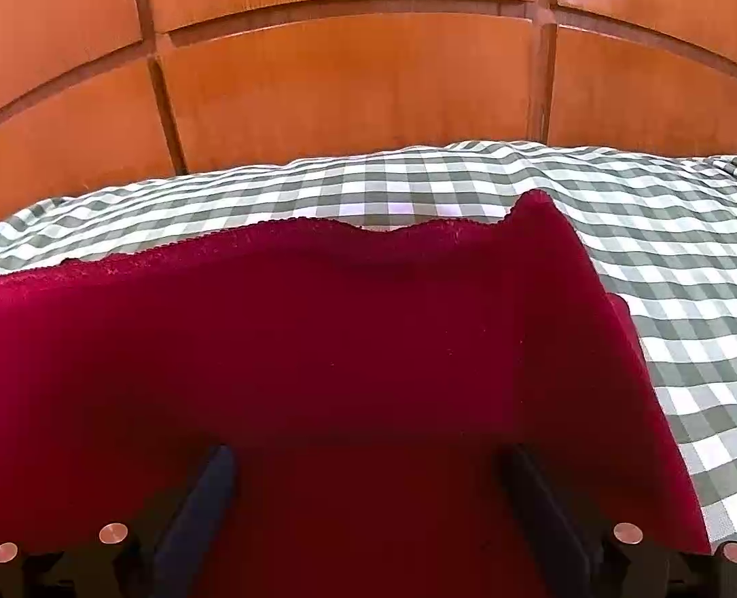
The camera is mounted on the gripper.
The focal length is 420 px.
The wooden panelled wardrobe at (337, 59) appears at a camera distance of 36 cm.
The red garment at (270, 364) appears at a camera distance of 14 cm.
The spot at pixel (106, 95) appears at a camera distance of 36 cm.
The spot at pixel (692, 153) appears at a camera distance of 39 cm.
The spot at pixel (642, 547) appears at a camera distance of 6 cm.
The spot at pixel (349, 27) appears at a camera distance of 34 cm.
